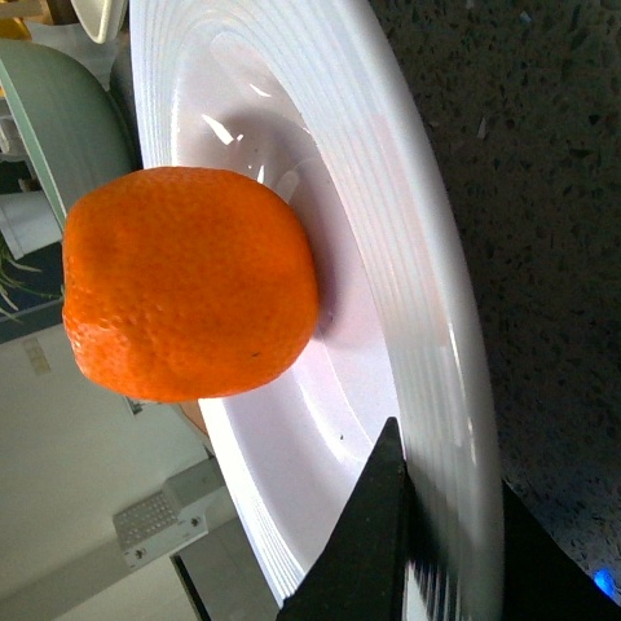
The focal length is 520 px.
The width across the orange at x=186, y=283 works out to sixty-five millimetres.
